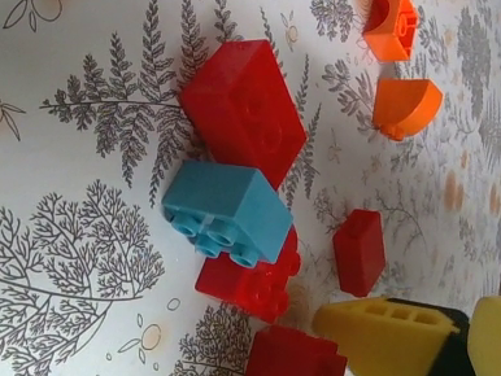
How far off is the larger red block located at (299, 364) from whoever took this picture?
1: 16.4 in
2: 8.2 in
2
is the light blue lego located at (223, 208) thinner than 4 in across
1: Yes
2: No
1
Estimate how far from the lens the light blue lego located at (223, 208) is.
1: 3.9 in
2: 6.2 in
2
